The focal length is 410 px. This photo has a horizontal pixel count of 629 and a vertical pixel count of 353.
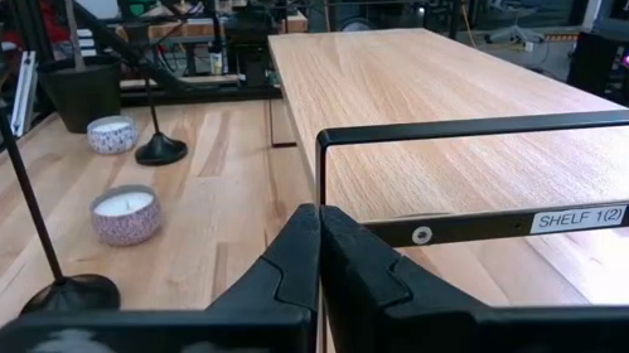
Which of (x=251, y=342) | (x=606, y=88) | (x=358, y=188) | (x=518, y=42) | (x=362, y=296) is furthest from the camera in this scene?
(x=518, y=42)

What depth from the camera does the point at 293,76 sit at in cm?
32.0

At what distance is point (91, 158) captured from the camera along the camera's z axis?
0.53 meters

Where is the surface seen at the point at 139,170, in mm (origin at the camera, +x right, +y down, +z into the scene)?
(-216, -7, 494)

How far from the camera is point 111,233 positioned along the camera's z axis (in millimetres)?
357

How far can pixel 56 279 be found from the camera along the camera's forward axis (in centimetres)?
29.1

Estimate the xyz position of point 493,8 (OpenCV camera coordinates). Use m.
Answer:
(2.049, -1.937, 4.781)

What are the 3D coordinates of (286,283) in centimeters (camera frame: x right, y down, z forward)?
(-0.5, 1.7, 6.6)

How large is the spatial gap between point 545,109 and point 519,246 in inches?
6.15

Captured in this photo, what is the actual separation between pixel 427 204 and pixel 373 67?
0.696 ft

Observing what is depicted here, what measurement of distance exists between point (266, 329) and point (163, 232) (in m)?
0.38

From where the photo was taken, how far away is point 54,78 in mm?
548

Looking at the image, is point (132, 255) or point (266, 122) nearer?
point (132, 255)

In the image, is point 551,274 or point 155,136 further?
point 155,136

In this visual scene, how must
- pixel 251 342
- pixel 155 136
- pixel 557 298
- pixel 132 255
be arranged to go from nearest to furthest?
1. pixel 251 342
2. pixel 557 298
3. pixel 132 255
4. pixel 155 136

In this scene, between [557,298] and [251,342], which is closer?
[251,342]

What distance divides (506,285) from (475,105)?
15.1 cm

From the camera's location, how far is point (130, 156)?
526 mm

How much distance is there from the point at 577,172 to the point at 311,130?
12.1 centimetres

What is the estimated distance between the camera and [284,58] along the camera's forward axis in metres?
0.37

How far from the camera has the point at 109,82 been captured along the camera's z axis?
58.2 centimetres

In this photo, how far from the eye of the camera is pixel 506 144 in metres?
0.20

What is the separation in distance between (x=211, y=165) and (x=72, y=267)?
0.20 meters
